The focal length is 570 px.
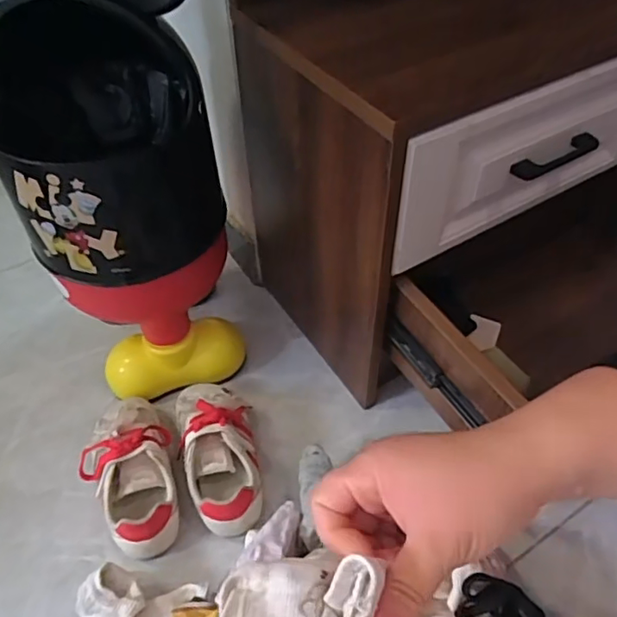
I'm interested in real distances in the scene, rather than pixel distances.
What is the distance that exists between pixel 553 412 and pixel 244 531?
0.469 meters

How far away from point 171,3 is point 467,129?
11.66 inches

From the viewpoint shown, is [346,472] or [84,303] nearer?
[346,472]

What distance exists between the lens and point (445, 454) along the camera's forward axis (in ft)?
0.928

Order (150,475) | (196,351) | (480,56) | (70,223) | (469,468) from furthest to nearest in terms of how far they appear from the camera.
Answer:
(196,351) > (150,475) > (70,223) > (480,56) > (469,468)

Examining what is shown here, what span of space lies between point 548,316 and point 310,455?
365 mm

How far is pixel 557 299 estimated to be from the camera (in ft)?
2.485

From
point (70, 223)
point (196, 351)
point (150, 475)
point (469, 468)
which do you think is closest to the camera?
point (469, 468)

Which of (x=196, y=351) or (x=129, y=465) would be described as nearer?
(x=129, y=465)

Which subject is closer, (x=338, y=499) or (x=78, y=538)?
(x=338, y=499)

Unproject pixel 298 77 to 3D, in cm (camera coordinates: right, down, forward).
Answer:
(-1.0, -23.1, 56.2)

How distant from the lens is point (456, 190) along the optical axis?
577 millimetres

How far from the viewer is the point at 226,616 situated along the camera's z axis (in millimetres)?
255

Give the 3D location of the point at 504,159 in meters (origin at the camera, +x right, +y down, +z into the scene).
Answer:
(0.205, -0.156, 0.583)

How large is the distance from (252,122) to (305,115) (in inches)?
6.30

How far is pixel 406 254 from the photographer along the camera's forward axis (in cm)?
59.5

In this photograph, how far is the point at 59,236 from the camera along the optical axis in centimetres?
60.6

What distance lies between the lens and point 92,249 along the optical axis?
2.010 ft

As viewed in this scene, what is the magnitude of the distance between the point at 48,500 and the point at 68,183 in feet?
1.324

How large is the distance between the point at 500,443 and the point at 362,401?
506 mm

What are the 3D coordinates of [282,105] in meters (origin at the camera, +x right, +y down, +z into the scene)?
(-0.028, -0.227, 0.631)

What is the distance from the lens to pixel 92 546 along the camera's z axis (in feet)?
2.226

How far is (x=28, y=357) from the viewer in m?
0.875
